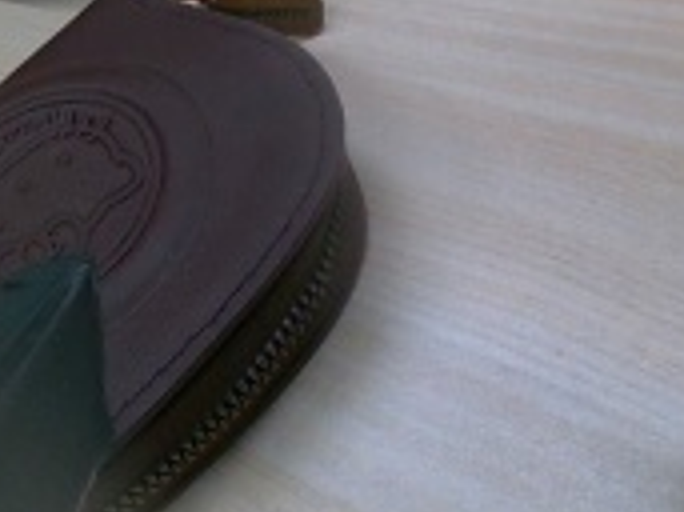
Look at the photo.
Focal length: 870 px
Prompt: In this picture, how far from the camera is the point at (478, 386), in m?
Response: 0.145 meters.

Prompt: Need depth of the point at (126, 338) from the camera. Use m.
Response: 0.133 meters.

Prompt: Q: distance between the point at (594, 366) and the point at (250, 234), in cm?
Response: 5.9 centimeters.

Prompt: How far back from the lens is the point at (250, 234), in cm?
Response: 13.7 centimeters.

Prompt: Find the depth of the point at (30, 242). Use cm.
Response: 14.9 centimeters.

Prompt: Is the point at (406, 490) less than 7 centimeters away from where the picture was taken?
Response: No.

